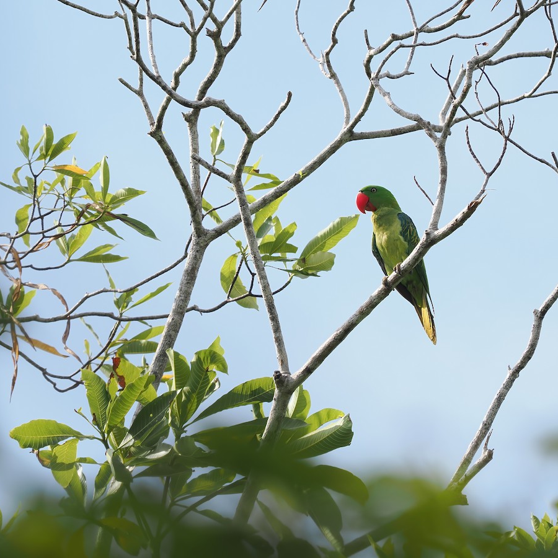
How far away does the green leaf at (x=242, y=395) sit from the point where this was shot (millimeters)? Seen from the camera, the green leaf at (x=242, y=395) lies at a depth of 1901 millimeters.
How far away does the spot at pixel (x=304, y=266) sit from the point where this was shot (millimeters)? Seen from the camera, the spot at pixel (x=304, y=266) lies at a depth of 2222 millimeters.
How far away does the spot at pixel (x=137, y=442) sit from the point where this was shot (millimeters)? Seen from the camera, the spot at pixel (x=137, y=442) lies at a depth of 1851 millimeters.
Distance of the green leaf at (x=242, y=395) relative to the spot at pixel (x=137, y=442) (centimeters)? The distance of the spot at pixel (x=137, y=442) from the green leaf at (x=242, y=395) is about 22 centimeters.
